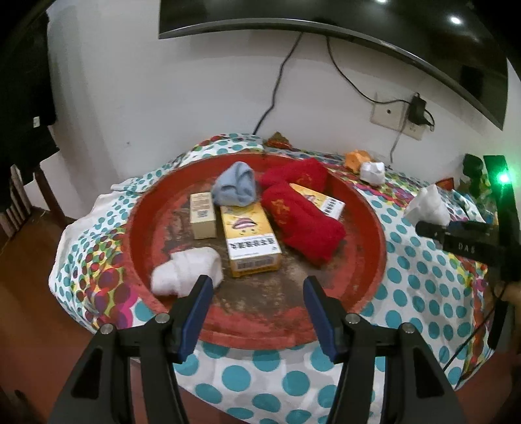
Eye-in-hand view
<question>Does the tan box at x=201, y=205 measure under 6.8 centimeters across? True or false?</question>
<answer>True.</answer>
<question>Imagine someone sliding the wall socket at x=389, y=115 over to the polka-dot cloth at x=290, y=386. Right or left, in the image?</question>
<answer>Left.</answer>
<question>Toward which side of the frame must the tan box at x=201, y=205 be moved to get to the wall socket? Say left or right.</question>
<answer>Right.</answer>
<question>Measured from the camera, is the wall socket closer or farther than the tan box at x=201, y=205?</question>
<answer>Farther.</answer>
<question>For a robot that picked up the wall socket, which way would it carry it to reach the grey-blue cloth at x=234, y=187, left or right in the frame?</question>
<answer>Left.</answer>
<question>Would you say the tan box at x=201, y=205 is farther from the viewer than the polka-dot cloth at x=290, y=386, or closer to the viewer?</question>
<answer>Farther.</answer>
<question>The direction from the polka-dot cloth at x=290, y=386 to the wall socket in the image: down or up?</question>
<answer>Up.</answer>
